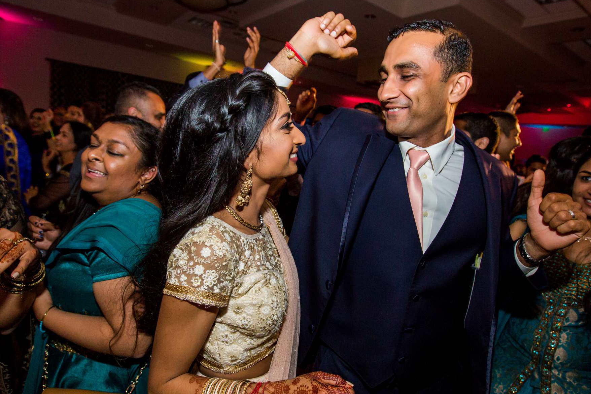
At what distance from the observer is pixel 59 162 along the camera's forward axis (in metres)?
4.10

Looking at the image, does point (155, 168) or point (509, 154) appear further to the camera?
point (509, 154)

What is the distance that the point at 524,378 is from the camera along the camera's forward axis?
64.8 inches

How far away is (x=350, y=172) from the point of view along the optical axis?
4.43ft

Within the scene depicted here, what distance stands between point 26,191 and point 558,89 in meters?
11.2

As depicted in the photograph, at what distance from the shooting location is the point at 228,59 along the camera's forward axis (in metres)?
9.87

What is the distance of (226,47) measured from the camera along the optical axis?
9340 mm

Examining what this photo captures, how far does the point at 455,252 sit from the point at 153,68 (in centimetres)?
1024

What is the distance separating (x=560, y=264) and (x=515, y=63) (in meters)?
7.51

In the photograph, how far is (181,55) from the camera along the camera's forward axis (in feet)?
32.2

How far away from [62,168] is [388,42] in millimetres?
2640

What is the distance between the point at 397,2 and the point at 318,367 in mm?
6118

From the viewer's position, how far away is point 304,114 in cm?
293

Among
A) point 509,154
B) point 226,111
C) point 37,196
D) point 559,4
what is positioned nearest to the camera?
point 226,111

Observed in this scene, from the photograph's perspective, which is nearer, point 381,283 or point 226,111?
point 226,111

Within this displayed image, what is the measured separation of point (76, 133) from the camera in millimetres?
3105

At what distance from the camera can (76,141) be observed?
3.09m

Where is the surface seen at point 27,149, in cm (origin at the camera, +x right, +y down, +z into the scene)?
(-208, -36, 290)

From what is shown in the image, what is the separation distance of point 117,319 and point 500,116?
343cm

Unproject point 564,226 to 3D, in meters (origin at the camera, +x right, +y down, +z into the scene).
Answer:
(0.84, 0.10, 1.21)

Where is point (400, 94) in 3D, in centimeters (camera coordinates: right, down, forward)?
(38, -37, 140)

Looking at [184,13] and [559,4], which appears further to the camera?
[184,13]

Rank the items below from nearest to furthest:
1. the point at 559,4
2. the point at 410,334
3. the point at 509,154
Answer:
1. the point at 410,334
2. the point at 509,154
3. the point at 559,4
